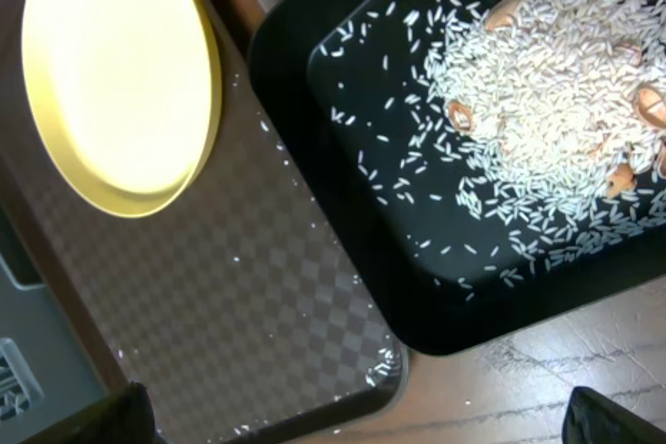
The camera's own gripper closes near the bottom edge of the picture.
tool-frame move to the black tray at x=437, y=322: right: 4.5 cm, down: 6.6 cm, forward: 14.3 cm
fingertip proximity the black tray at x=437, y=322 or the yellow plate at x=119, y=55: the black tray
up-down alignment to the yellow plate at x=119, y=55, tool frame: up: 6.5 cm
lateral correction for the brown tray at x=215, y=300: left
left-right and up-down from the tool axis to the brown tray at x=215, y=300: left: 10.2 cm, down: 10.0 cm
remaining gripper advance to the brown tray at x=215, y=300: 22.4 cm
